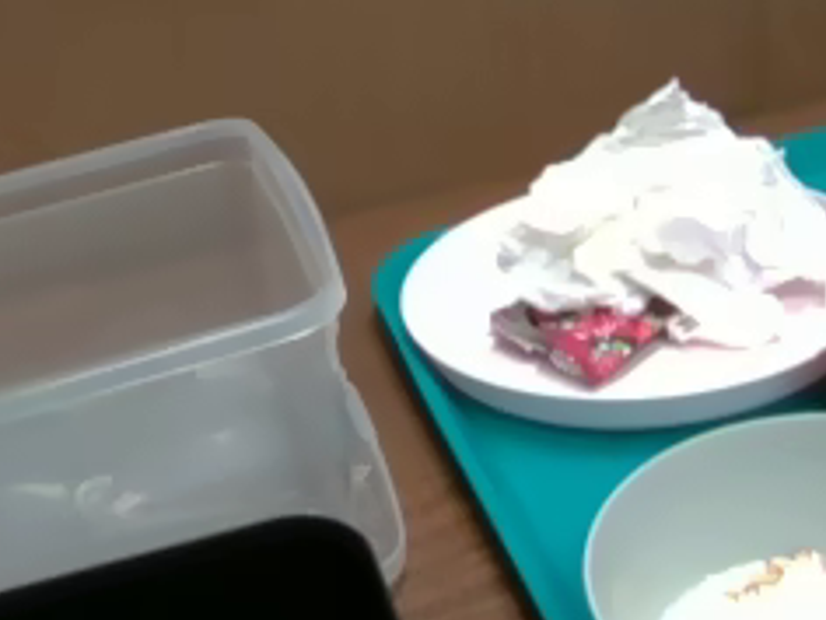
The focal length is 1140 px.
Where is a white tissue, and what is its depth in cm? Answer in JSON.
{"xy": [673, 215], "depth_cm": 42.6}
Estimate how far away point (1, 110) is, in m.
0.572
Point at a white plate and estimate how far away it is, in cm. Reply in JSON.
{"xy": [694, 383], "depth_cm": 41.1}
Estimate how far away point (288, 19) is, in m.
0.567
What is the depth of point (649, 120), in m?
0.441
